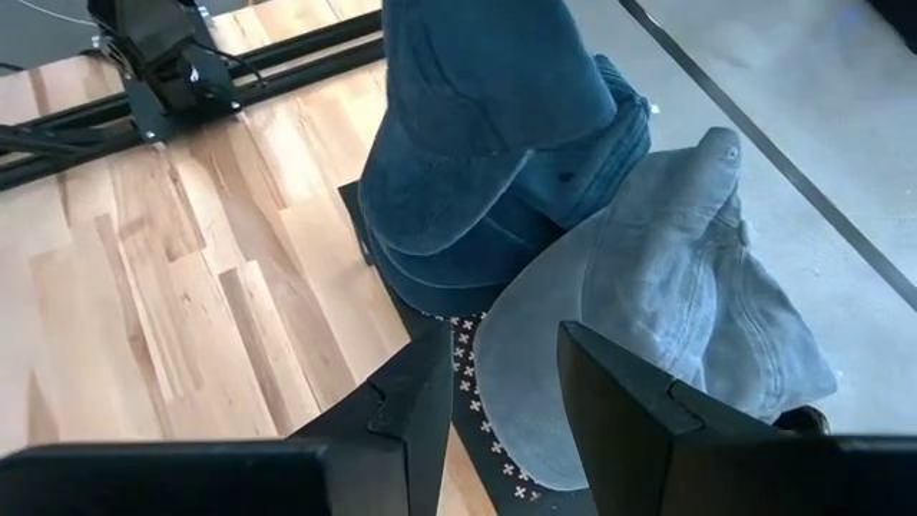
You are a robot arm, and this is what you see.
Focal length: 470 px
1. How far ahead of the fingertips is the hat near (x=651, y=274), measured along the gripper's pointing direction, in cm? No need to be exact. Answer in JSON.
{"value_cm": 13}
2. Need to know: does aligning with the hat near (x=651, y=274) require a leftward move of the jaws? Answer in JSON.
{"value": false}
